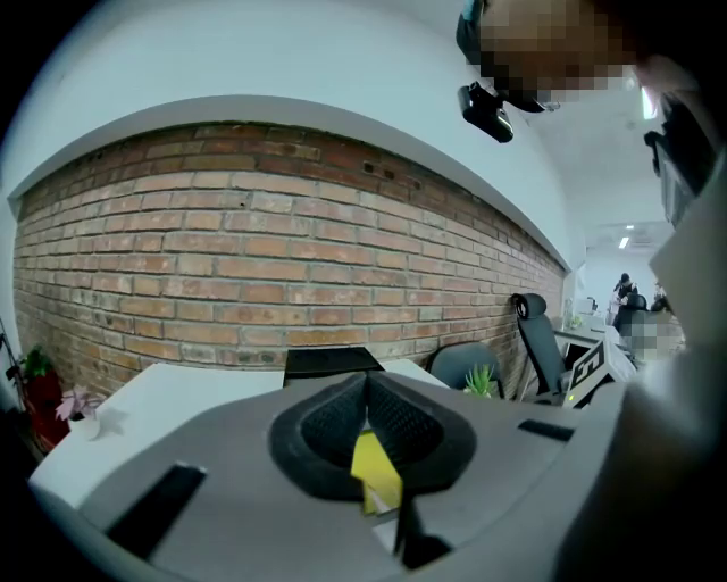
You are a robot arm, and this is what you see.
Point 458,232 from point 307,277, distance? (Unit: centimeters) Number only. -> 59.6
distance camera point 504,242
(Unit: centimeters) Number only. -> 77.9
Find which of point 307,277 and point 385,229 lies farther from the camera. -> point 385,229
